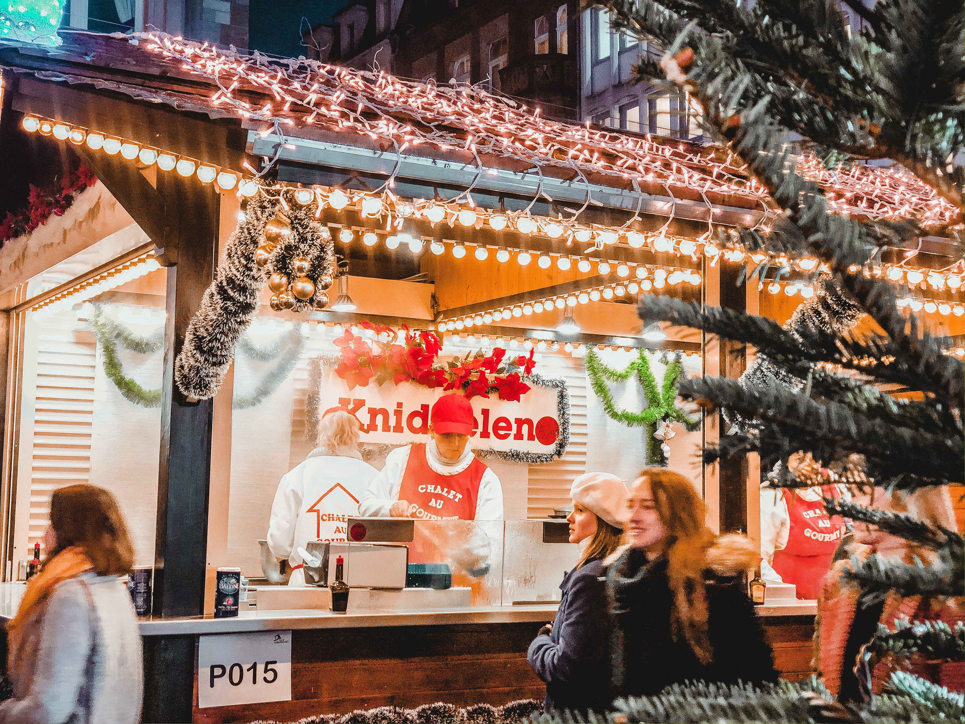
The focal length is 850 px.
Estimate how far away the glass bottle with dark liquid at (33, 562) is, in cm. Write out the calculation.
Edge pixels: (39, 542), (28, 581)
True size ≈ 27.3 cm
Apparent size = √((39 - 28)² + (581 - 542)²) = 41 px
Depth = focal length · true size / apparent size = 850 · 27.3 / 41 = 566.0 cm
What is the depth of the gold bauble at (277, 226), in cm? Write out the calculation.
Edge pixels: (277, 213), (277, 244)
True size ≈ 14.9 cm
Apparent size = 244 - 213 = 31 px
Depth = focal length · true size / apparent size = 850 · 14.9 / 31 = 408.5 cm
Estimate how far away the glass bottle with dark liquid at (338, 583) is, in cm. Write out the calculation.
Edge pixels: (337, 556), (340, 612)
True size ≈ 30.4 cm
Apparent size = √((340 - 337)² + (612 - 556)²) = 56 px
Depth = focal length · true size / apparent size = 850 · 30.4 / 56 = 461.4 cm
